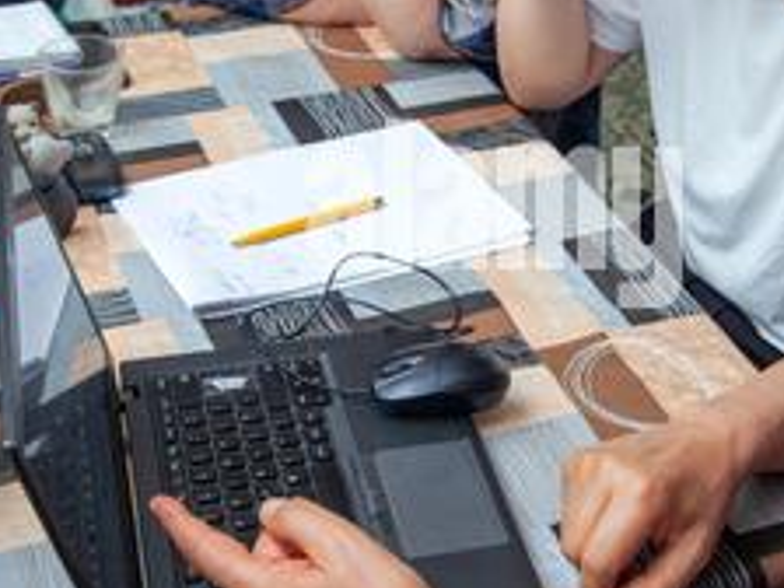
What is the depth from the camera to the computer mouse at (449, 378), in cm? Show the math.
Edge pixels: (372, 380), (509, 375)
True span across the view ≈ 10.3 cm
Apparent span = sqrt((509 - 372)^2 + (380 - 375)^2) = 137 px
Focal length ≈ 1460 px
Depth = focal length * true span / apparent span = 1460 * 10.3 / 137 = 109.8 cm
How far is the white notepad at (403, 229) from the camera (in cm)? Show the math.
Edge pixels: (146, 255), (492, 184)
True span across the view ≈ 32.4 cm
Apparent span = sqrt((492 - 146)^2 + (255 - 184)^2) = 353 px
Depth = focal length * true span / apparent span = 1460 * 32.4 / 353 = 134.0 cm
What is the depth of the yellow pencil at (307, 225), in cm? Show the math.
Edge pixels: (231, 245), (382, 200)
True span across the view ≈ 14.3 cm
Apparent span = sqrt((382 - 231)^2 + (245 - 200)^2) = 158 px
Depth = focal length * true span / apparent span = 1460 * 14.3 / 158 = 132.1 cm
